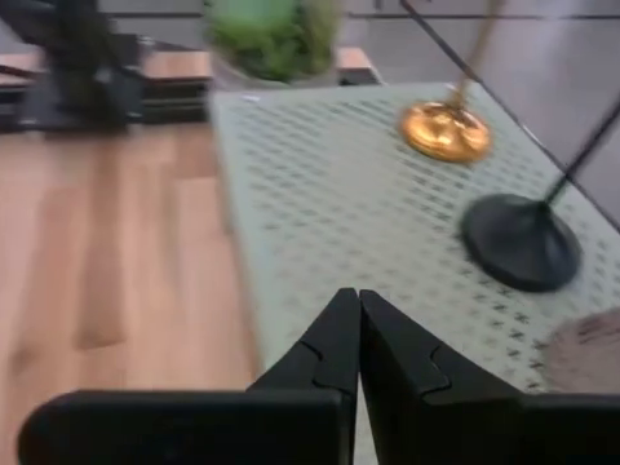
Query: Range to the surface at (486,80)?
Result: Around 234.4 cm
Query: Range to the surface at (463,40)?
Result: Around 268.7 cm
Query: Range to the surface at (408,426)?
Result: Around 6.3 cm
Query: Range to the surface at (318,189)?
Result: Around 25.2 cm
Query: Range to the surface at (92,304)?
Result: Around 35.2 cm
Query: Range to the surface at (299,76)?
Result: Around 38.4 cm
